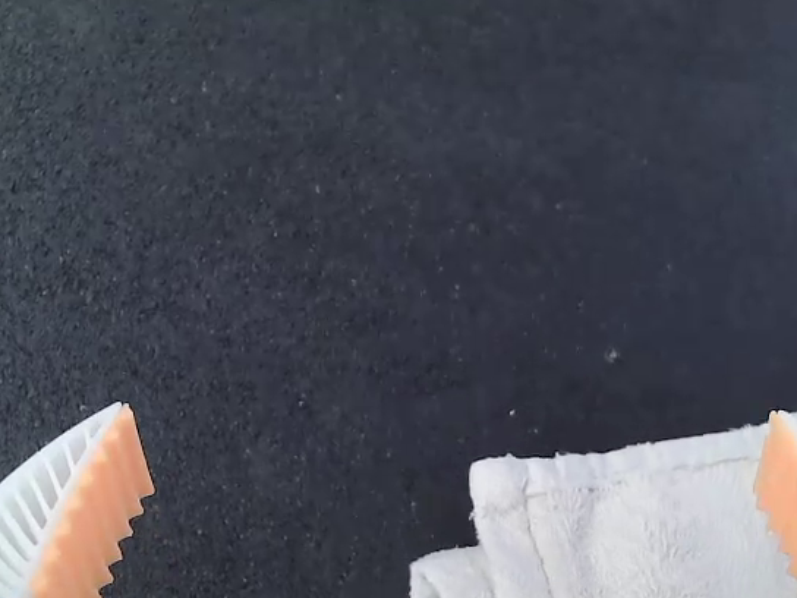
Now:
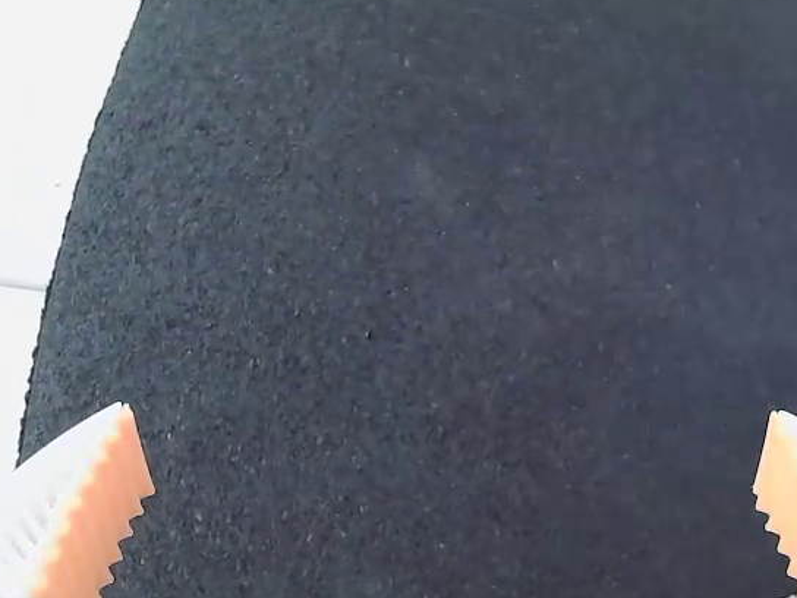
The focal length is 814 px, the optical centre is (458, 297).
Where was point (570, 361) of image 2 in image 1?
[214, 189]
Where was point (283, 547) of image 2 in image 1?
out of view
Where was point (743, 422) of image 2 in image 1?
[432, 247]
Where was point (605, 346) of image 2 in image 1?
[256, 169]
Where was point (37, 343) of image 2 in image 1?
out of view
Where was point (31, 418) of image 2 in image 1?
out of view
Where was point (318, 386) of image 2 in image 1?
out of view
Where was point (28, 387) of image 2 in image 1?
out of view
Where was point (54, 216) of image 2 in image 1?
out of view
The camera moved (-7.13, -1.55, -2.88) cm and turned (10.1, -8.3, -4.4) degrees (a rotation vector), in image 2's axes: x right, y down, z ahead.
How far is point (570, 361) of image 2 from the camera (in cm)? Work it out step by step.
In image 1: (214, 189)
Lens distortion: too large to triangulate
Estimated depth: about 25.7 cm
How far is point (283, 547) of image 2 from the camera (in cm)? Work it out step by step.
In image 1: out of view, so can't triangulate
Estimated depth: about 22.1 cm
